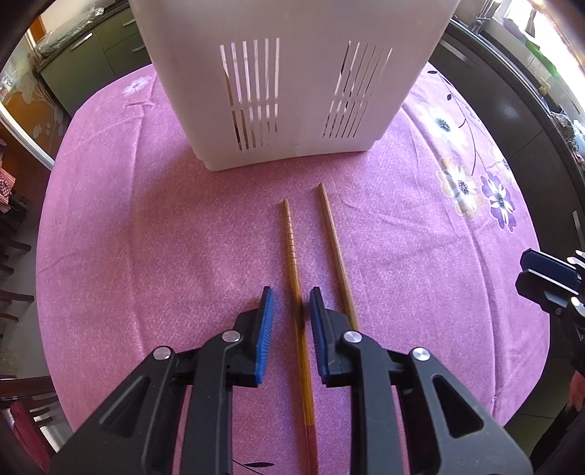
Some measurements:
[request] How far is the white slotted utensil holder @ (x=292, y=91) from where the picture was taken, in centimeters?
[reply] 9.3 centimeters
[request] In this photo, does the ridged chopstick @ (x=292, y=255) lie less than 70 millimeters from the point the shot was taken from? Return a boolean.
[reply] false
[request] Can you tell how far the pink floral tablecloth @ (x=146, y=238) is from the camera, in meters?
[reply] 0.133 meters
